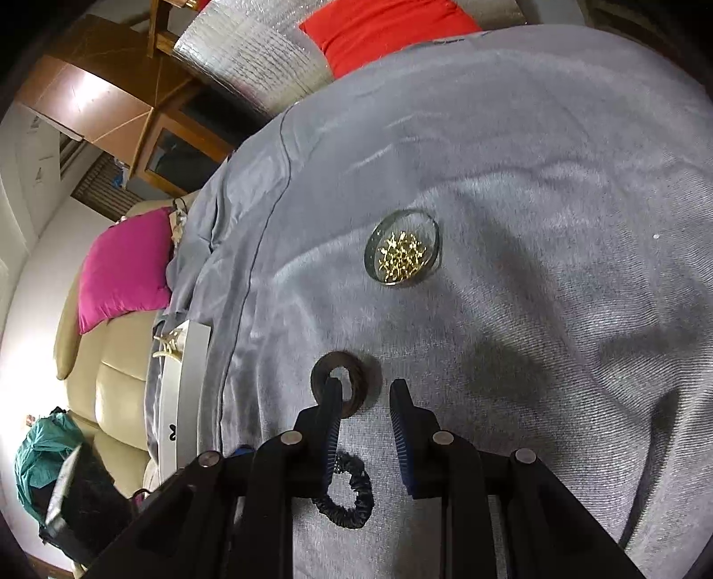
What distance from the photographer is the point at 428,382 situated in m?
0.146

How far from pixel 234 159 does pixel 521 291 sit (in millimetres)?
714

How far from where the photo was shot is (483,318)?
13.6cm

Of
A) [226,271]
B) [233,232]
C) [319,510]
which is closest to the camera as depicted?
[319,510]

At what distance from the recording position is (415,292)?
17.2 centimetres

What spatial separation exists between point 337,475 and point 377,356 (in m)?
0.087

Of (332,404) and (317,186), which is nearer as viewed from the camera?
(332,404)

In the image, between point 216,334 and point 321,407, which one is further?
point 216,334

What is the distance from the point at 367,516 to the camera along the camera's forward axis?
0.134 metres

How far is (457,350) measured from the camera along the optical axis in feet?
0.464

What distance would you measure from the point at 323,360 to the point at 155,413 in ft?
2.136

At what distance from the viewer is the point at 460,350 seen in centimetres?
14.0

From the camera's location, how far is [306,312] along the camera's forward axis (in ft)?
0.797

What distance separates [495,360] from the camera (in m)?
0.125

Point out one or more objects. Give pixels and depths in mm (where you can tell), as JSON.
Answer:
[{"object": "brown hair tie", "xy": [339, 377]}, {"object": "black scrunchie", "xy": [350, 495], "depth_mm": 148}, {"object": "pink cushion", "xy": [125, 267]}, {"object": "white tray", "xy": [185, 392], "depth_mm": 327}]

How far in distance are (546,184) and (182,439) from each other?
0.489 metres

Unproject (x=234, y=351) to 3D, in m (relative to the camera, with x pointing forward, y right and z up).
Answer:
(0.322, -0.162, -0.049)

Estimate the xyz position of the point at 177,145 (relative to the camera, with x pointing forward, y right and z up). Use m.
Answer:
(0.690, -0.671, 0.613)
